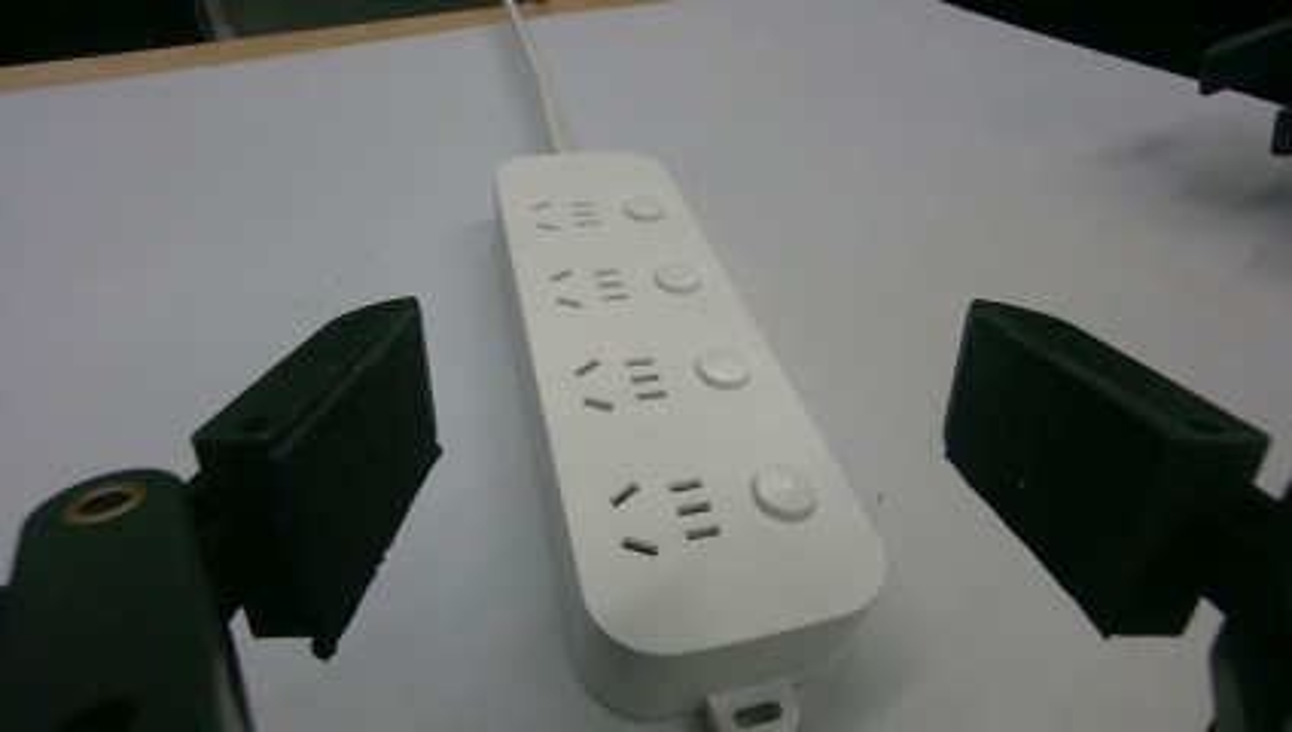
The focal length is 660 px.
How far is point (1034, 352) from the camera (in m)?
0.084
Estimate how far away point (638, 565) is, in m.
0.139
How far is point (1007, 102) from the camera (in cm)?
45.2
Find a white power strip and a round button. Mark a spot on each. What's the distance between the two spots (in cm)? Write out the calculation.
White power strip: pixel (720, 553), depth ≈ 14.2 cm
Round button: pixel (781, 483), depth ≈ 15.4 cm
Gap in the image plane ≈ 2.0 cm
Depth gap = 15.4 - 14.2 = 1.2 cm
Distance = √(gap in the image plane² + depth gap²) = √(2.0² + 1.2²) = 2.3 cm
